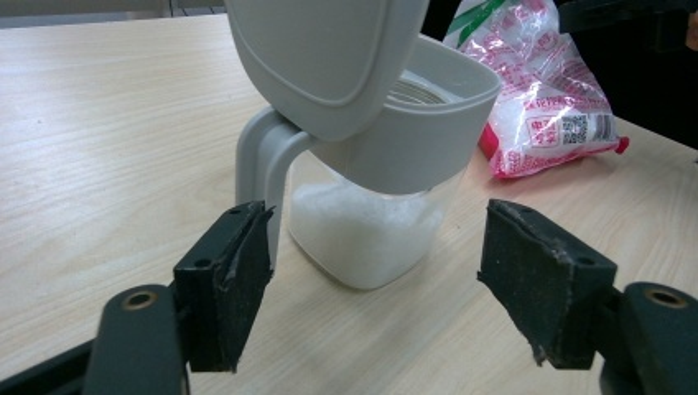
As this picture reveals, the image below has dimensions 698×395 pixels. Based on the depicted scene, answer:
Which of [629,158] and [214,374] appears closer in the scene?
[214,374]

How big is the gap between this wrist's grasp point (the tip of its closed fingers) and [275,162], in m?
0.038

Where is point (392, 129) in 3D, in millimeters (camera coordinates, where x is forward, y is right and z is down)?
(118, 14, -23)

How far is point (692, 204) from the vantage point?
29.3 centimetres

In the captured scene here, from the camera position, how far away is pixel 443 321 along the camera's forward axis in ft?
0.576

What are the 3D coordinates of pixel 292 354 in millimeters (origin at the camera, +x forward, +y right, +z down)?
(153, -24, 67)

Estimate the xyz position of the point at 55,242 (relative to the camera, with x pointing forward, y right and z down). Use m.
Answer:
(0.177, -0.147, 0.023)

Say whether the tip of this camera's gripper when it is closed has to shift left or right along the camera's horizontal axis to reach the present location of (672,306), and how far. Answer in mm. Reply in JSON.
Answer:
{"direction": "right", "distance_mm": 45}

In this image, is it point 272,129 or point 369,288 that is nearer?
point 272,129

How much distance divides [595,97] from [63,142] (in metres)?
0.395

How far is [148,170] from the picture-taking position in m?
0.227

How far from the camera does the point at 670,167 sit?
339 mm

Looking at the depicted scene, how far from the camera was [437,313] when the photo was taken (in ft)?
0.587

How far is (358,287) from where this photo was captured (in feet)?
0.587

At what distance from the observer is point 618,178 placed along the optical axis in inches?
12.11

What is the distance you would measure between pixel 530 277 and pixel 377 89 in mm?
56

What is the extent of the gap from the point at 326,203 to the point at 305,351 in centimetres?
6.5

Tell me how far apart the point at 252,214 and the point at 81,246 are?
5.65 inches

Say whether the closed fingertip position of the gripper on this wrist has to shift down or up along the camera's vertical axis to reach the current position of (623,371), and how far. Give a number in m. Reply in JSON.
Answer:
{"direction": "down", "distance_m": 0.022}

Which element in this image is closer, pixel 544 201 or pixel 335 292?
pixel 335 292

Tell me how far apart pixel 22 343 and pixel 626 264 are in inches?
12.54

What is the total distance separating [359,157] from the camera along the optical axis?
0.129 metres

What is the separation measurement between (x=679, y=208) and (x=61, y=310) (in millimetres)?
413

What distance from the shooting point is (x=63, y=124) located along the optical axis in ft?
0.825

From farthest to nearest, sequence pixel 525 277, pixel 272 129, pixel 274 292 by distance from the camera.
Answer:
pixel 274 292 > pixel 272 129 > pixel 525 277

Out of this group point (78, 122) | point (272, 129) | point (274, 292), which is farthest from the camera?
point (78, 122)

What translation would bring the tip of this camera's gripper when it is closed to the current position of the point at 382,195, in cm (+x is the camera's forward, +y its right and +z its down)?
(2.6, 0.3, -0.8)
